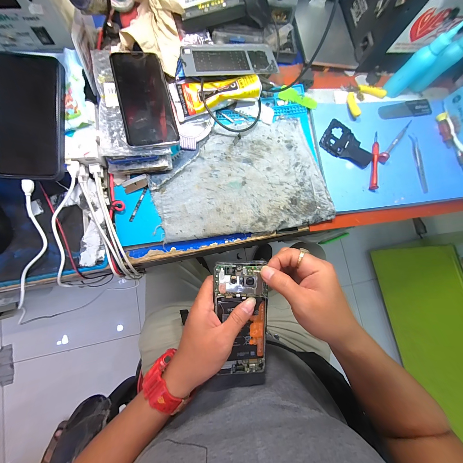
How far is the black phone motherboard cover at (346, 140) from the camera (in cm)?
35.7
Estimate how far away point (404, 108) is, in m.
0.386
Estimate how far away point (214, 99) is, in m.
0.305
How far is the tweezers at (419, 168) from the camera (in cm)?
37.0
